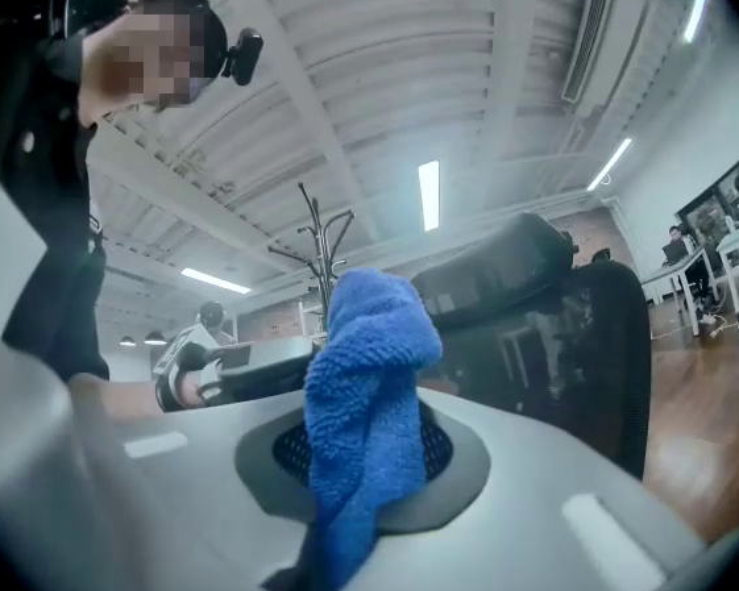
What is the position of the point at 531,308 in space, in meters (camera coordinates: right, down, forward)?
(0.282, 0.025, 0.292)

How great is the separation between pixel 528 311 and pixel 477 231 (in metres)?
3.256

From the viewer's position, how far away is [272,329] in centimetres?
380.6

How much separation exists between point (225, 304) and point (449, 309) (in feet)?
15.586

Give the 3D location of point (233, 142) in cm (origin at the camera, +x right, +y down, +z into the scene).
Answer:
(-119.3, -133.1, 126.3)

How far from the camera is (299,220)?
252.5cm

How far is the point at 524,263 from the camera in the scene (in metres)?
0.298

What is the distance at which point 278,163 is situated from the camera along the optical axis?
1.629 metres

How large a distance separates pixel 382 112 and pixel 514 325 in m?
1.973

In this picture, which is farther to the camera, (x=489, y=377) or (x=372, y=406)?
(x=489, y=377)

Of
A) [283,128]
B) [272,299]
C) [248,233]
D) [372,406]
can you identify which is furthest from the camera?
[272,299]

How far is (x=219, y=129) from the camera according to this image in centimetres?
109.6

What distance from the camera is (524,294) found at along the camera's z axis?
0.299 meters

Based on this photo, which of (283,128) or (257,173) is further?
(257,173)

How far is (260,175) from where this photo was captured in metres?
1.688

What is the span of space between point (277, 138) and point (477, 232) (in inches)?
122.03

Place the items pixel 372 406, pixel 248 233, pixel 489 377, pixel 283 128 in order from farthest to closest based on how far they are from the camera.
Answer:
pixel 248 233, pixel 283 128, pixel 489 377, pixel 372 406

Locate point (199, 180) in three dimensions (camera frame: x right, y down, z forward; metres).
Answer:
(-1.739, -1.154, 1.472)

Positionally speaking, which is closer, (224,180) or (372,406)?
(372,406)

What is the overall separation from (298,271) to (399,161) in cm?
242.8

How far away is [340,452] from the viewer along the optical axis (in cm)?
5.8

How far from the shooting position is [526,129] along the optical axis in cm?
149.2
